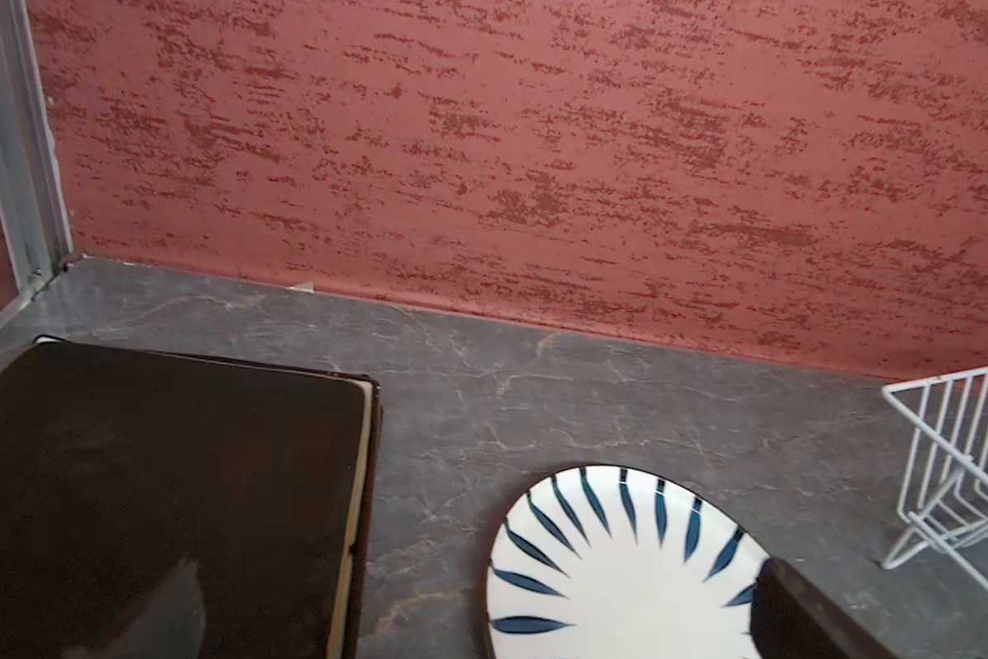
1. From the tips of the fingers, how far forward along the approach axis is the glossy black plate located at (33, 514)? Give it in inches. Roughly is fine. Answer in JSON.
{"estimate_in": 5}
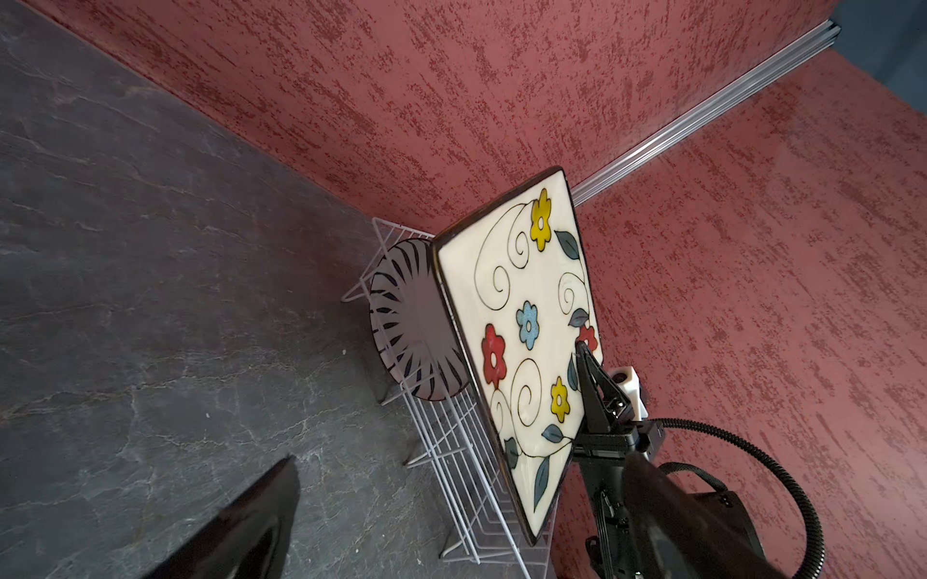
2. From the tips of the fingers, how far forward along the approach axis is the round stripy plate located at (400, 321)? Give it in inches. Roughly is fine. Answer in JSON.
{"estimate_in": 13}
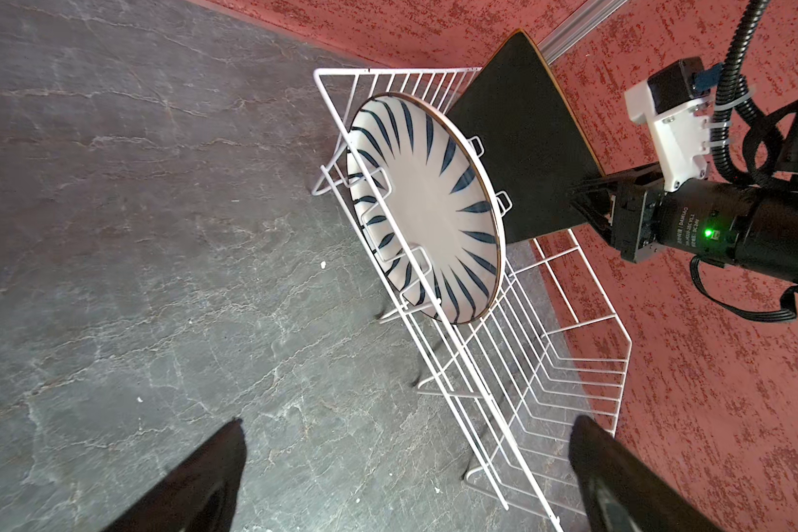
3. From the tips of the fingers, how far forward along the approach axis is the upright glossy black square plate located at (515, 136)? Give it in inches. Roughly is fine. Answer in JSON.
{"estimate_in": 13}
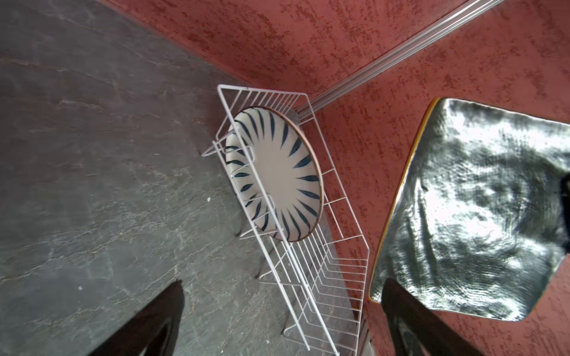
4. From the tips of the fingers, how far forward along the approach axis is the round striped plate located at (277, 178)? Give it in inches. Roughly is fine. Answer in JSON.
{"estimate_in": 8}
